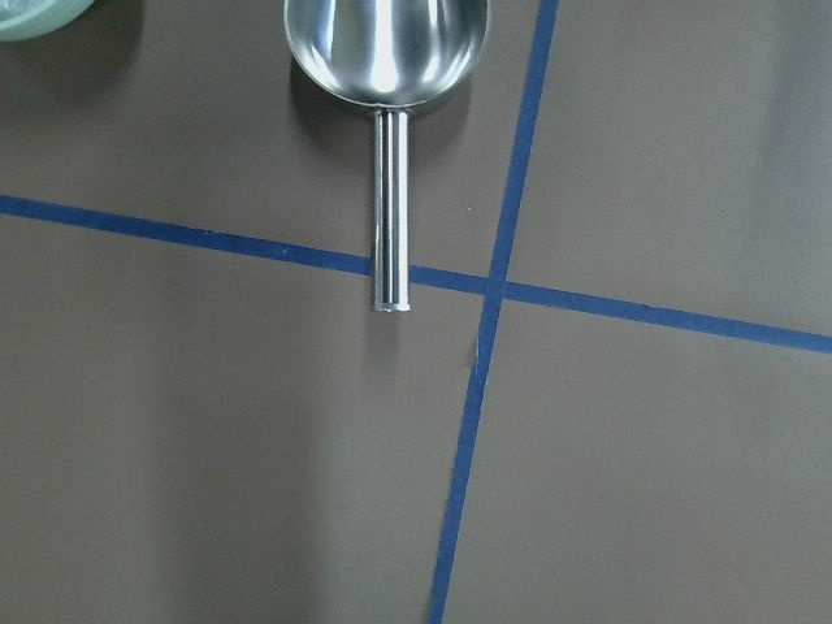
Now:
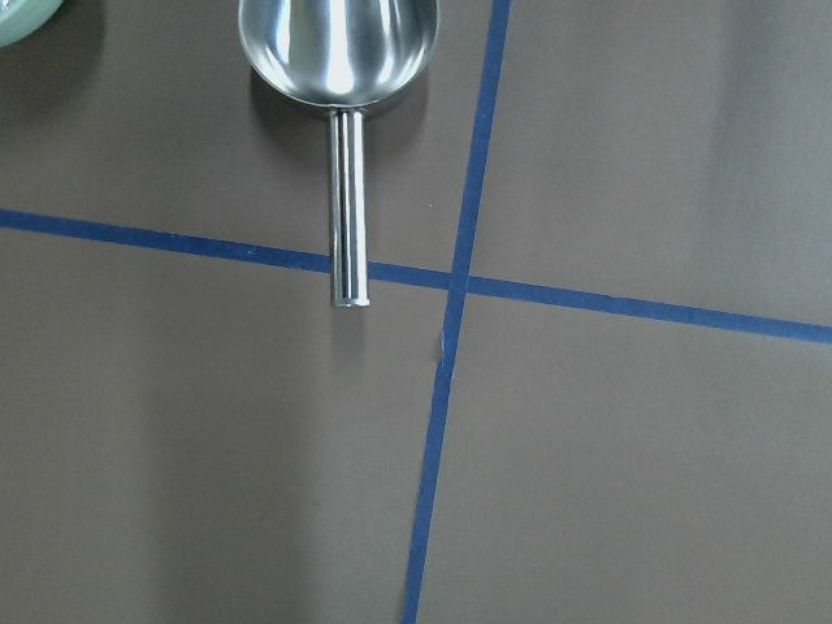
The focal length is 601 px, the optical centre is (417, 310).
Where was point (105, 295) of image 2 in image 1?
[137, 291]
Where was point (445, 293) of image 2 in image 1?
[481, 298]
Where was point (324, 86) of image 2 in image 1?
[368, 84]
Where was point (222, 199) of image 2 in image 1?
[258, 196]
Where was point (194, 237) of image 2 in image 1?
[228, 234]
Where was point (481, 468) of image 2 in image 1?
[512, 477]
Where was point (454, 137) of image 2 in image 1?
[496, 139]
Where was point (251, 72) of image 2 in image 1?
[293, 68]
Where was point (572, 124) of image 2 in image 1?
[617, 129]
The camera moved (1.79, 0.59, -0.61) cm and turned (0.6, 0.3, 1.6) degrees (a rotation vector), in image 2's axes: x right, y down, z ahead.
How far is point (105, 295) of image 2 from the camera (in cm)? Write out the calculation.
Same point in image 1: (137, 291)
Lens distortion: small
Without the rotation = (137, 291) rotated by (-0.6, -0.3, -1.6) degrees = (133, 305)
Disparity in x = 133 - 105 = 28 px
Pixels from centre = 133 - 417 = -284 px
Depth = (focal length × move right - pixels from centre × move ahead) / disparity = (601 × 1.79 - (-284) × (-0.61)) / 28 = (1075.79 - 173.24) / 28 = 902.55 / 28 = 32.2 cm
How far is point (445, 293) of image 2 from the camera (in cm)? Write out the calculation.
Same point in image 1: (481, 298)
Lens distortion: small
Without the rotation = (481, 298) rotated by (-0.6, -0.3, -1.6) degrees = (478, 303)
Disparity in x = 478 - 445 = 33 px
Pixels from centre = 478 - 417 = 61 px
Depth = (focal length × move right - pixels from centre × move ahead) / disparity = (601 × 1.79 - 61 × (-0.61)) / 33 = (1075.79 - (-37.21)) / 33 = 1113 / 33 = 33.7 cm
